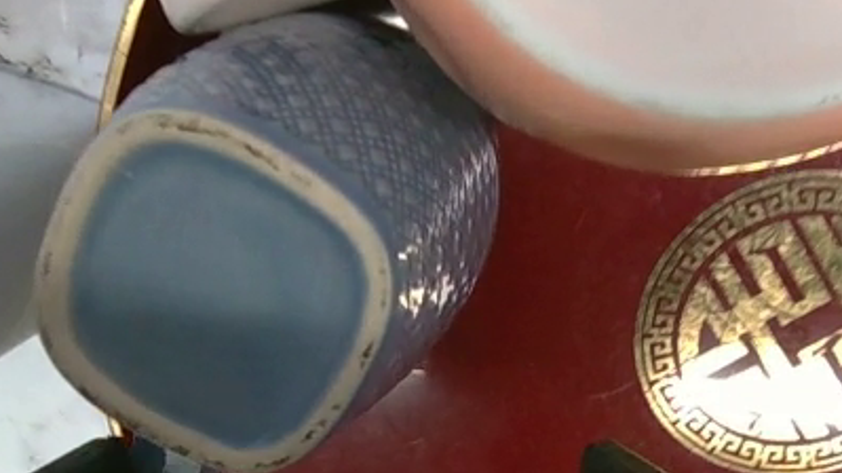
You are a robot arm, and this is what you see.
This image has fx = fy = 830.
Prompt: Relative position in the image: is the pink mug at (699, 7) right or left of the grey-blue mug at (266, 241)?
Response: right

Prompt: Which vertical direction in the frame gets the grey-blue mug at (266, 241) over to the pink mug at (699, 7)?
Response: up

